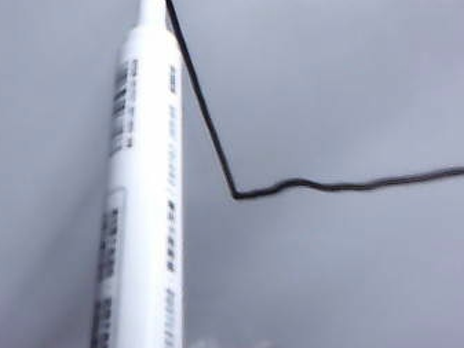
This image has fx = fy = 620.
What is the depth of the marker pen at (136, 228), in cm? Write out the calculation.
Actual span: about 1.4 cm
Endpoints: (102, 225), (182, 234)
Apparent span = sqrt((182 - 102)^2 + (234 - 225)^2) = 81 px
Depth = focal length * actual span / apparent span = 620 * 1.4 / 81 = 10.7 cm
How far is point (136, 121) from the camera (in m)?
0.117
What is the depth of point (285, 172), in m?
0.180
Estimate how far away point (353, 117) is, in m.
0.164
